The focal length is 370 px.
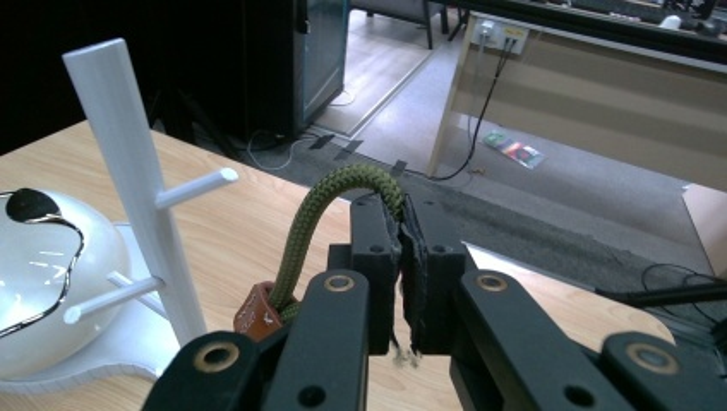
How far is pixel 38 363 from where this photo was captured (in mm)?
247

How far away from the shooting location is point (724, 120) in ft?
3.609

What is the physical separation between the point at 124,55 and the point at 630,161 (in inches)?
60.06

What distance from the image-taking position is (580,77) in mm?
1183

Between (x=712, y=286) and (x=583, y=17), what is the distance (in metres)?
0.865

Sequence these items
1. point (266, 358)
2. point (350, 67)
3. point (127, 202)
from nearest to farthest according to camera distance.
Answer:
point (266, 358), point (127, 202), point (350, 67)

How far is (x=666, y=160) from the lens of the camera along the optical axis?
1.226 meters

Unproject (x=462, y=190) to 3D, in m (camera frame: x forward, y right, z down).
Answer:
(1.592, 0.424, -0.060)

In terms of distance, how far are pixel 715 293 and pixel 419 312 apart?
1.437 meters

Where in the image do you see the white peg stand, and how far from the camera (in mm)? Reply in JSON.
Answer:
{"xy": [129, 172], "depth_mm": 159}

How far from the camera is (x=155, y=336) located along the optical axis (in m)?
0.306

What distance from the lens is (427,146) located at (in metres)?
1.828

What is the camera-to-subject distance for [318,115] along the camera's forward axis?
6.203ft

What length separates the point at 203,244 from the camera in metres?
0.403

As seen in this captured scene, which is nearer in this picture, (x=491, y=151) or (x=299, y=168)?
(x=299, y=168)

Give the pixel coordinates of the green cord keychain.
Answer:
[306, 214]

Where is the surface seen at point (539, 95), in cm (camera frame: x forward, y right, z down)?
(126.4, 60.2, -37.6)

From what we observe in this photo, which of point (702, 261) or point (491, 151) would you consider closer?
point (702, 261)

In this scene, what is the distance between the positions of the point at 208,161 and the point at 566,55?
114.8 centimetres
